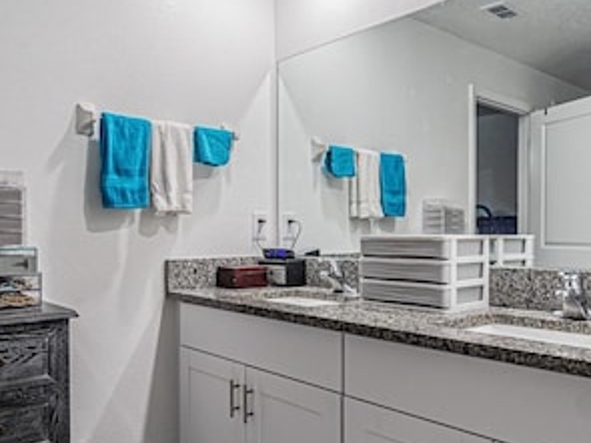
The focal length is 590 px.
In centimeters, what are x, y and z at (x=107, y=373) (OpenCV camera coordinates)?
(-73, 60, 228)

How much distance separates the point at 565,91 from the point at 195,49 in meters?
1.52

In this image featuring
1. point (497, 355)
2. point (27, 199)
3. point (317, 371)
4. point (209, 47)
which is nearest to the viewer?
point (497, 355)

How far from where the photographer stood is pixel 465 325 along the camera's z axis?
1.70 meters

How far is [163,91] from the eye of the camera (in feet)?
8.18

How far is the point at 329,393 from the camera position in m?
1.71

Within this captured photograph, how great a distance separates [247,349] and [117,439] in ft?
2.40

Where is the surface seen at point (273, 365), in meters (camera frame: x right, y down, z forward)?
(-0.07, 0.48, 1.92)

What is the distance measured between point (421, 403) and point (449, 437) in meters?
0.11

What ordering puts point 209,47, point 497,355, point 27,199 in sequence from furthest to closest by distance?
point 209,47, point 27,199, point 497,355

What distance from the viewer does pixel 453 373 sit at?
1378 millimetres

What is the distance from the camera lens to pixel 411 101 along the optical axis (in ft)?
7.72

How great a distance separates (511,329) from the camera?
168 cm

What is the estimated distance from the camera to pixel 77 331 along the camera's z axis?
87.3 inches

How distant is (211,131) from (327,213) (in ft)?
2.02

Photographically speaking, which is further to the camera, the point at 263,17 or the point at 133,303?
the point at 263,17

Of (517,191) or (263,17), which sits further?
(263,17)

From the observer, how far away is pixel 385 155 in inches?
95.3

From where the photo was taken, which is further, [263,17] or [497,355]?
[263,17]

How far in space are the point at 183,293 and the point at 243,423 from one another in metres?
0.60

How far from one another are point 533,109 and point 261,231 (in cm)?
134

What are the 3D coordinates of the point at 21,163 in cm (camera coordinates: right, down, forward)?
(-97, -20, 211)

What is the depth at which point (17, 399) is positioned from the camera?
1.71 meters
